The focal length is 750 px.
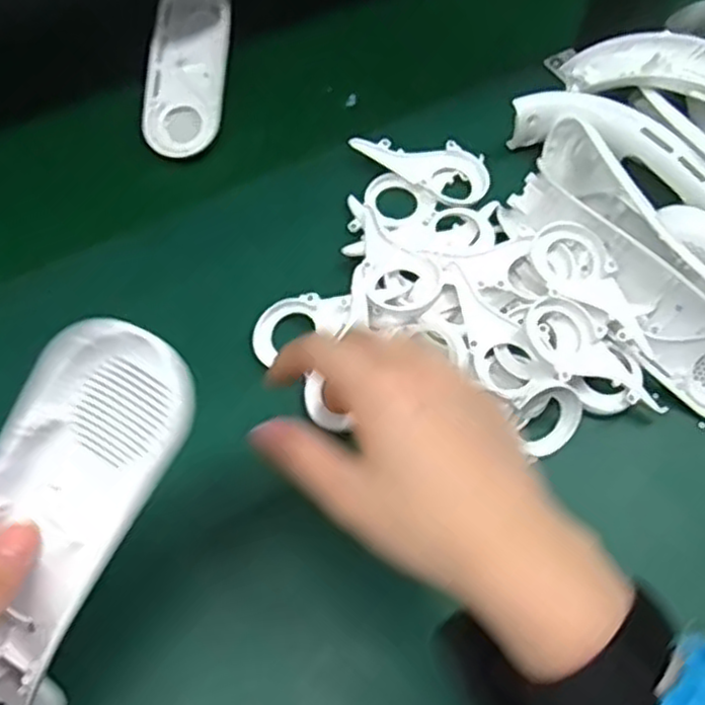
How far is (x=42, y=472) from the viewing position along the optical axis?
0.931ft

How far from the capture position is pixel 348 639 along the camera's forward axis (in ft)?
1.21

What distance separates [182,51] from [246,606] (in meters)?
0.40

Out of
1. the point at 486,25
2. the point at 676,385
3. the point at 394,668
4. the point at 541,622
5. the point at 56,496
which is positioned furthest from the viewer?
the point at 486,25

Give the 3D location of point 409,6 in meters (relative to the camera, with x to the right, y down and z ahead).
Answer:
(0.045, -0.274, 0.591)

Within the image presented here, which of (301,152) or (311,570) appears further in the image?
(301,152)

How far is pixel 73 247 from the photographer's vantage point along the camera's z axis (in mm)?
480

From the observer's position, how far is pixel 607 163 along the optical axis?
18.49 inches

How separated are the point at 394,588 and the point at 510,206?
0.26m

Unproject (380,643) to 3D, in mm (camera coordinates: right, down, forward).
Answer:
(14, 143, 366)

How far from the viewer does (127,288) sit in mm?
469

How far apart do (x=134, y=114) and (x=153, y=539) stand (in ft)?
1.02

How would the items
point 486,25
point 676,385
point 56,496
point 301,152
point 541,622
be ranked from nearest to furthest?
point 541,622 < point 56,496 < point 676,385 < point 301,152 < point 486,25

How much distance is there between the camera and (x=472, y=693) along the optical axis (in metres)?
0.35

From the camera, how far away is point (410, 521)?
26.7 centimetres

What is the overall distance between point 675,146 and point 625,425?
185 millimetres

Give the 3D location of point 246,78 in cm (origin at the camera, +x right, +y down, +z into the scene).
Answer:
(-7.7, -20.0, 54.6)

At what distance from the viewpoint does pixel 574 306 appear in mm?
430

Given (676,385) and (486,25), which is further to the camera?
(486,25)

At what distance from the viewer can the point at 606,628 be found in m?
0.26

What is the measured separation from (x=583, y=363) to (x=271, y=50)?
1.106 ft

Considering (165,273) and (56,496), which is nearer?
(56,496)

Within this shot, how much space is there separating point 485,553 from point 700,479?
222 millimetres
